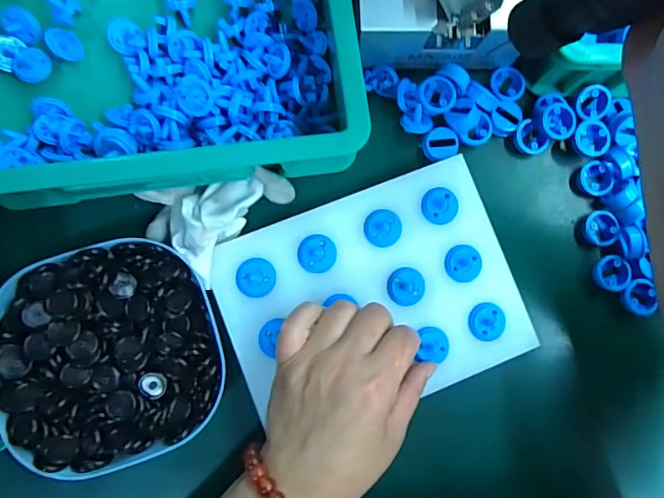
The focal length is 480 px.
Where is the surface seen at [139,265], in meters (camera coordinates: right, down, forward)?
(-0.129, 0.010, 0.342)

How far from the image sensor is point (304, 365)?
0.28 m

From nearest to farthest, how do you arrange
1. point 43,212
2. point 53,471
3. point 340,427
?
point 340,427, point 53,471, point 43,212

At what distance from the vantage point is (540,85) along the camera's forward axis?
1.146 ft

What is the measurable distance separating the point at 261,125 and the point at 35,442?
0.24m

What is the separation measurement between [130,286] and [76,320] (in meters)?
0.04

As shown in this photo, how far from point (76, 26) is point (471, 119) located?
0.971ft

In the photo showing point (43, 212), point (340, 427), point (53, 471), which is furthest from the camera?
point (43, 212)

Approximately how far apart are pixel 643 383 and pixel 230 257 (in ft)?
1.07

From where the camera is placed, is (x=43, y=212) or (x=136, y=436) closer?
(x=136, y=436)

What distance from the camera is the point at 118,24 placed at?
0.35 metres

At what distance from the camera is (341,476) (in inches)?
10.50

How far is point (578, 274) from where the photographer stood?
35.2cm

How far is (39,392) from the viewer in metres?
0.33

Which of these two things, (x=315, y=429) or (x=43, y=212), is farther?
(x=43, y=212)

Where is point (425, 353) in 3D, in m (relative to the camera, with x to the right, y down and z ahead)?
(0.064, 0.070, 0.319)

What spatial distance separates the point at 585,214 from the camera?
353 millimetres

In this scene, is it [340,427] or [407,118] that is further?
[407,118]

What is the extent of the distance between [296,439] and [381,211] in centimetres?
15.6

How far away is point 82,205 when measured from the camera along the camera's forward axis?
364 mm

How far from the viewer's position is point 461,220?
0.33m

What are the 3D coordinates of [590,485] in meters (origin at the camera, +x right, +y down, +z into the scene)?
(0.196, 0.177, 0.347)

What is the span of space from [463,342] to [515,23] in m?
0.21
